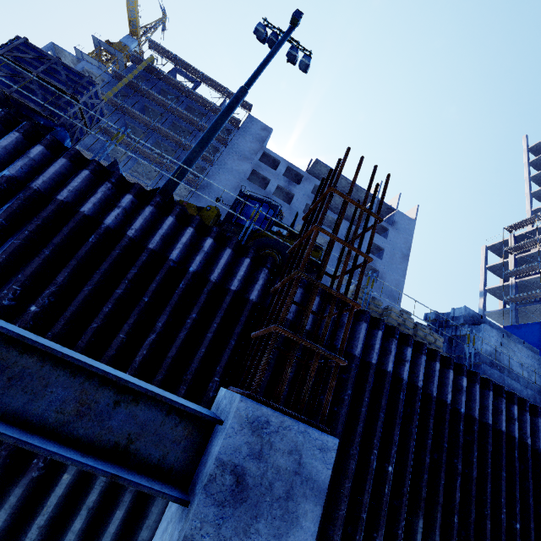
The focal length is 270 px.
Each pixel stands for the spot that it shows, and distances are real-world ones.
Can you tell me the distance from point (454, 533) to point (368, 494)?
241 centimetres

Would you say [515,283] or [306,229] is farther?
[515,283]

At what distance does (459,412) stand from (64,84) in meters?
13.9

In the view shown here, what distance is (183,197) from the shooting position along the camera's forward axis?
3628 cm

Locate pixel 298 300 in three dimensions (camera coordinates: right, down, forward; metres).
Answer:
(0.70, 0.74, 6.70)

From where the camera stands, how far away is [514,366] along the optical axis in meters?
9.49

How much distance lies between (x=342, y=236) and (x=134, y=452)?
1570 inches

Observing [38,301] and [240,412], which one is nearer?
[240,412]

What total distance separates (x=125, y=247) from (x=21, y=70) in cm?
600

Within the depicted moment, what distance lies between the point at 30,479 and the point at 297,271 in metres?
5.54

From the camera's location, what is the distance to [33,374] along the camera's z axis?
4.41ft

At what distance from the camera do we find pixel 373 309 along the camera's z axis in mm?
8773

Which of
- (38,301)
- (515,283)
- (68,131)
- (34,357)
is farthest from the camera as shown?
(515,283)

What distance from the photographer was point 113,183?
604cm

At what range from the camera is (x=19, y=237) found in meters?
5.09

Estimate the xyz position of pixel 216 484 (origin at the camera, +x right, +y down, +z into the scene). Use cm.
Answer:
(-24, 97, 123)

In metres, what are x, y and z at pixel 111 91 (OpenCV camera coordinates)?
(-18.33, -20.57, 31.12)

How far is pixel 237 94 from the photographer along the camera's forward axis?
9.16 meters

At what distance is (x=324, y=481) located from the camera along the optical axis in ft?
4.55

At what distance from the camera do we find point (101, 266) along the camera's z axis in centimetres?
541

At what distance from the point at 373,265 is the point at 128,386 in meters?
41.1

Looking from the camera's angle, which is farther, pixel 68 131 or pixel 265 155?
pixel 265 155

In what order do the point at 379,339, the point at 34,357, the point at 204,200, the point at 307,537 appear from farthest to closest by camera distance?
1. the point at 204,200
2. the point at 379,339
3. the point at 34,357
4. the point at 307,537
